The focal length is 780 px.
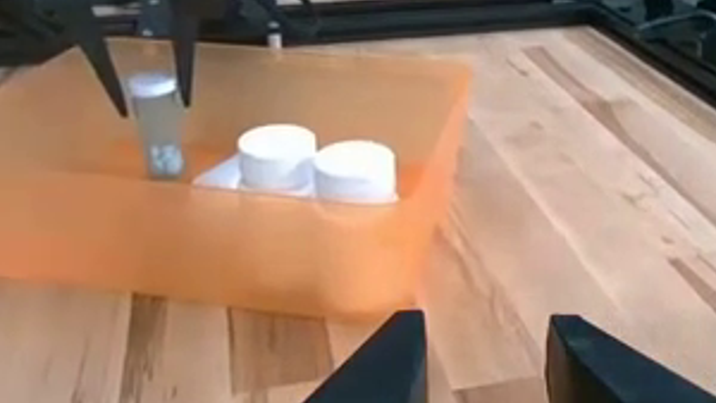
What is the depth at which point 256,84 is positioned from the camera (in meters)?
0.50

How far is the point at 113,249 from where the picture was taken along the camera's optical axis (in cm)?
36.3

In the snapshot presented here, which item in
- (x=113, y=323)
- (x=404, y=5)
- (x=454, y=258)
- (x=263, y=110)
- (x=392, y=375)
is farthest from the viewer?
(x=404, y=5)

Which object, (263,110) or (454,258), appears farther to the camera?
(263,110)

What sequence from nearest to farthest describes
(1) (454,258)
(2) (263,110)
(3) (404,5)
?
(1) (454,258), (2) (263,110), (3) (404,5)

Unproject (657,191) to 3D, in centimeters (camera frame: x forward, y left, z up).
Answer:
(45.1, -17.9, 0.6)

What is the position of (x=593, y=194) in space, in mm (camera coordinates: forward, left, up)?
(451, -140, 4)

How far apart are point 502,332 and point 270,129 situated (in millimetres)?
141

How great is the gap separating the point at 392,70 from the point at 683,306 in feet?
0.73

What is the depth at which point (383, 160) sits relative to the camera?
1.097 feet

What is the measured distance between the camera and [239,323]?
35.7 centimetres

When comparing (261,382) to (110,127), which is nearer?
(261,382)

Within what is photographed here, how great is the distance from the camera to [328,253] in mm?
330

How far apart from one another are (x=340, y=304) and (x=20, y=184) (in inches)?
5.93

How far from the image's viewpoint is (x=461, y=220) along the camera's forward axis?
0.43 meters

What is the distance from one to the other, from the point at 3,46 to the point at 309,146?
1.473 feet

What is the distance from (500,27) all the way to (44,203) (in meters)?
0.51

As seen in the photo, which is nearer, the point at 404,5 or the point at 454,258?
the point at 454,258

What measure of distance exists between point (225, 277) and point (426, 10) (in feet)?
1.58

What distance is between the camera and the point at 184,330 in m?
0.35

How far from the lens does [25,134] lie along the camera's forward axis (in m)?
0.46

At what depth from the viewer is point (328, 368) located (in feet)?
1.07

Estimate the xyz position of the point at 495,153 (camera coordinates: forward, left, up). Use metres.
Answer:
(0.505, -0.091, 0.031)
